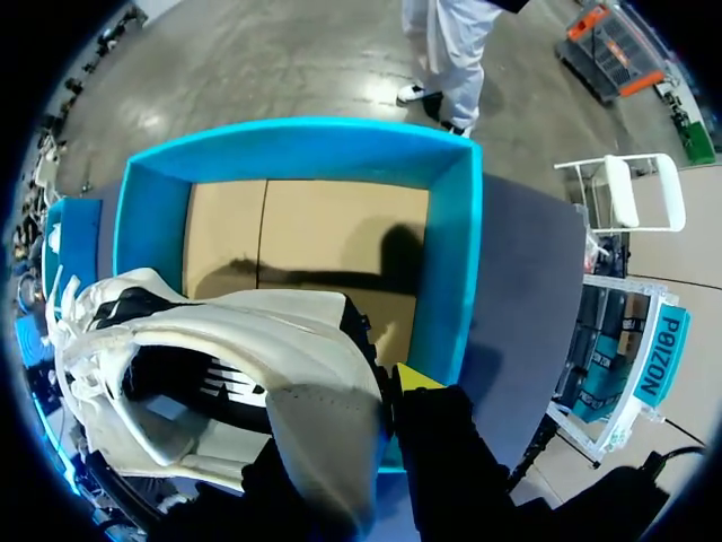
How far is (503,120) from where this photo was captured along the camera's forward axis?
103.2 cm

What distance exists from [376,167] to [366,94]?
1.182 m

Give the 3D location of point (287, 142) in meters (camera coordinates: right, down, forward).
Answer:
(-0.078, -0.117, 0.172)

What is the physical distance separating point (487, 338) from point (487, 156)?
1132mm

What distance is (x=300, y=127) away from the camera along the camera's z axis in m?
0.146

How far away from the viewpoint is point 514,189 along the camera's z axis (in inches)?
11.69

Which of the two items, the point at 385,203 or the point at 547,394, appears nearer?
the point at 385,203

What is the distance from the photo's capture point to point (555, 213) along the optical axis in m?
0.302

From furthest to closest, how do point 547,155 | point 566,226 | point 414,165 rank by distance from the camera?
1. point 547,155
2. point 566,226
3. point 414,165

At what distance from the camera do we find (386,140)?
164mm

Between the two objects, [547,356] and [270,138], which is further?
[547,356]

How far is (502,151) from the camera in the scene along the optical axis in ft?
3.456

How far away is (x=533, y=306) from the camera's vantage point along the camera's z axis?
313mm

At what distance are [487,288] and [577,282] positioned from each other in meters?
0.204

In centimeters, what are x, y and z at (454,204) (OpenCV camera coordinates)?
(6.7, -6.3, 19.2)

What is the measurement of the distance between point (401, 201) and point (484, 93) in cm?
140.8

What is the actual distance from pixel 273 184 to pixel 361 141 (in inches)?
6.38

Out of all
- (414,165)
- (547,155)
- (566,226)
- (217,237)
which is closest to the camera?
(414,165)

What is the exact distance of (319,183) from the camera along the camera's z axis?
0.277m

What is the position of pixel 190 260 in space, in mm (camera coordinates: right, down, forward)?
(-281, -26, 276)

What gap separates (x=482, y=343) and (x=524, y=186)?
24.9 centimetres

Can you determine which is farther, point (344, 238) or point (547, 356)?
point (547, 356)

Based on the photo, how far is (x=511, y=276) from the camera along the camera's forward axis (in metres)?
0.307
